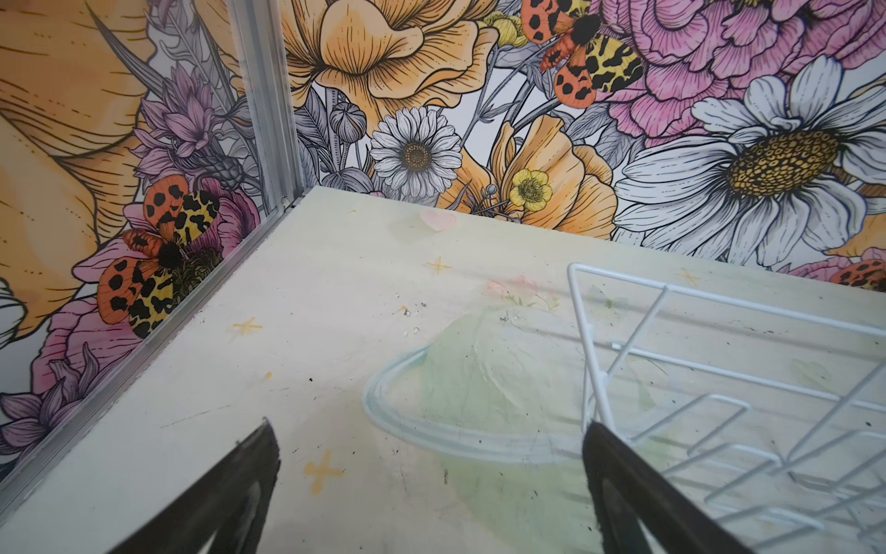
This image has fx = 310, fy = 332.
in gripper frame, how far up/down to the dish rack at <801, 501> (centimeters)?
Move 14.8 centimeters down.
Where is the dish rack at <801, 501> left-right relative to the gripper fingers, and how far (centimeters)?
Maybe 26.1 centimeters to the right.
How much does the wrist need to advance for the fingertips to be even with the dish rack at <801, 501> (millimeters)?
Still 63 millimeters.
